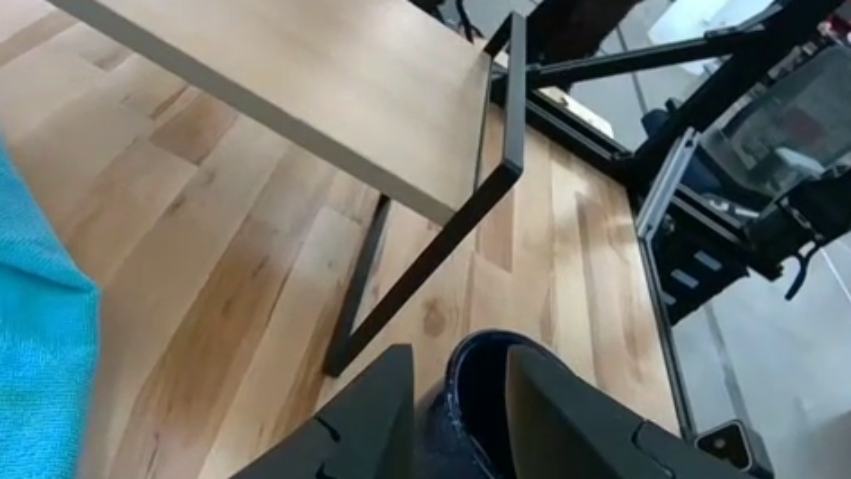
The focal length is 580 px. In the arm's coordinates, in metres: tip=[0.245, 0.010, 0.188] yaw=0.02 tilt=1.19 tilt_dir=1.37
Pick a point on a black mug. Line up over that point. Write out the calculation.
Black mug: at (477, 467)
Spot straight below the gripper: below the image
Offset right in the image ≈ 0.088 m
Offset up in the image ≈ 0.057 m
Image right, in the arm's axes = (cos(yaw), sin(yaw)) = (cos(0.02), sin(0.02)) = (1.000, 0.020)
Image up, in the arm's axes = (-sin(yaw), cos(yaw)) = (-0.020, 1.000)
Move = offset right × image right + offset up × image up = 0.088 × (1.000, 0.020) + 0.057 × (-0.020, 1.000) = (0.087, 0.059) m
Goal = tip + move = (0.245, 0.010) + (0.087, 0.059) = (0.332, 0.069) m
Length of the move = √(0.087² + 0.059²) = 0.105 m
Lined up before moving (within 0.02 m)? 0.105 ≥ 0.02, so no
